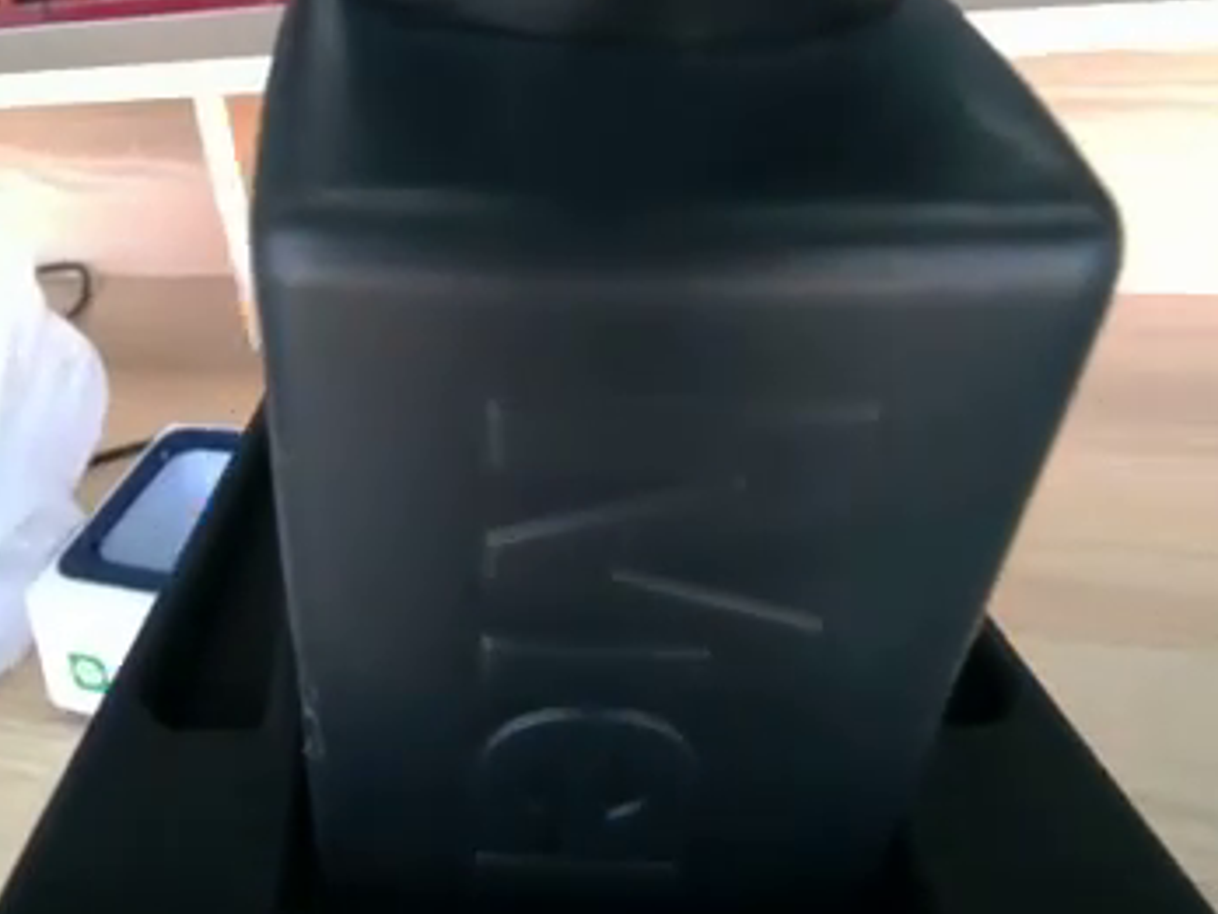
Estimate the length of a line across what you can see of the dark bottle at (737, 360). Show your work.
Physical span ≈ 3.7 cm
Edge pixels: (267, 360), (1083, 360)
Span in the image = 1083 − 267 = 816 px
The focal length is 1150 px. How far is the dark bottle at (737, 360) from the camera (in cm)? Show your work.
Depth = focal length × physical span ÷ span in the image = 1150 × 3.7 ÷ 816 = 5.2 cm
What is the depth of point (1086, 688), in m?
0.345
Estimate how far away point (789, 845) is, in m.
0.071
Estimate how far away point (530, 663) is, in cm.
6.2
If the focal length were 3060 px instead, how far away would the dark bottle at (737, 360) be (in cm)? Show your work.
Depth = focal length × physical span ÷ span in the image = 3060 × 3.7 ÷ 816 = 13.9 cm
